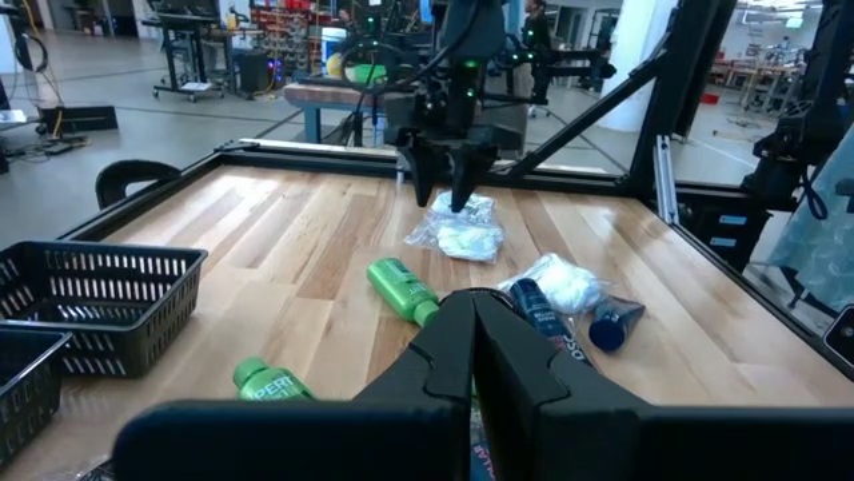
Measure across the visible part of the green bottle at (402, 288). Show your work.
True span ≈ 3.3 cm
Edge pixels: (390, 303), (414, 276)
Span in the image = √((414 − 390)² + (303 − 276)²) = 36 px
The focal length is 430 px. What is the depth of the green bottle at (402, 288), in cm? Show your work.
Distance from the camera = focal length × true span / span in the image = 430 × 3.3 / 36 = 39.4 cm
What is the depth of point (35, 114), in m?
3.335
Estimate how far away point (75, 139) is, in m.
3.346
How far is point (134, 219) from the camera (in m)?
0.530
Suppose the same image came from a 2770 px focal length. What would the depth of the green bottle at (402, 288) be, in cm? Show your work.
Distance from the camera = focal length × true span / span in the image = 2770 × 3.3 / 36 = 253.9 cm
